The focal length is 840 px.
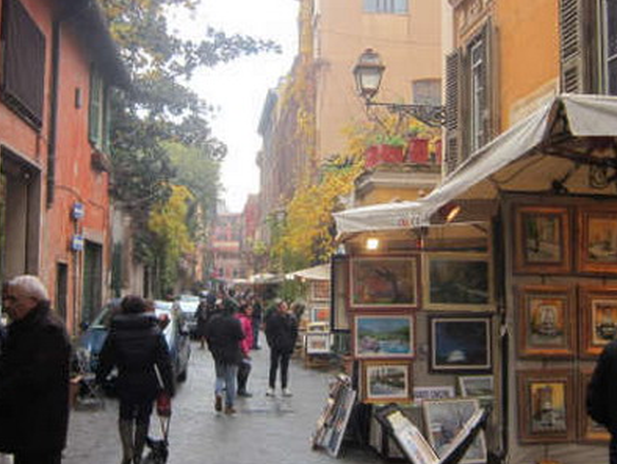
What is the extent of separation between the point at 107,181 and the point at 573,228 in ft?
54.1

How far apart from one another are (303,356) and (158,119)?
8460 millimetres

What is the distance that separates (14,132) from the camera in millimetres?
12067

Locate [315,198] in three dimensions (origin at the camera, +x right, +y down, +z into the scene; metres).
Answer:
(0.21, -1.00, 24.94)

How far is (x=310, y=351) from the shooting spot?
2233cm

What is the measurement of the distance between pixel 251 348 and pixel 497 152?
73.7ft

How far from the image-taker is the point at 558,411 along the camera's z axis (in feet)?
18.7

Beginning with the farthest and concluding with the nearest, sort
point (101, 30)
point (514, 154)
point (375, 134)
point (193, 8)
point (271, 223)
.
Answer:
point (271, 223) → point (193, 8) → point (375, 134) → point (101, 30) → point (514, 154)

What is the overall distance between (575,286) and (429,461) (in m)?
1.64

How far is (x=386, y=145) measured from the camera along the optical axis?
604 inches

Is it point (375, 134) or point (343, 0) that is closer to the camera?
point (375, 134)

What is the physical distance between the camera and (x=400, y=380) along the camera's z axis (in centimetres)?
832

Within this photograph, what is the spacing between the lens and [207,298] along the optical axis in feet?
107

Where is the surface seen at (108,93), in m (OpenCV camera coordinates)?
(-4.92, -3.41, 20.60)

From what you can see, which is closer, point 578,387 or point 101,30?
point 578,387

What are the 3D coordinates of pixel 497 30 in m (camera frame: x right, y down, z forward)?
(2.55, -2.72, 11.45)

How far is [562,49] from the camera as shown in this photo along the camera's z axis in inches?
368

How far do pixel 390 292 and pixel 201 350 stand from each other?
20.8 metres

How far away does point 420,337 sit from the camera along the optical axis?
8.40 metres

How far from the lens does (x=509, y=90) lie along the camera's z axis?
11051 millimetres

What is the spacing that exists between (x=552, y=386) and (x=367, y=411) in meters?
4.64

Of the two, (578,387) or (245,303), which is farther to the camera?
(245,303)

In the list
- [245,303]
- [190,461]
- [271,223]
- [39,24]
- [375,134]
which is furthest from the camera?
[271,223]
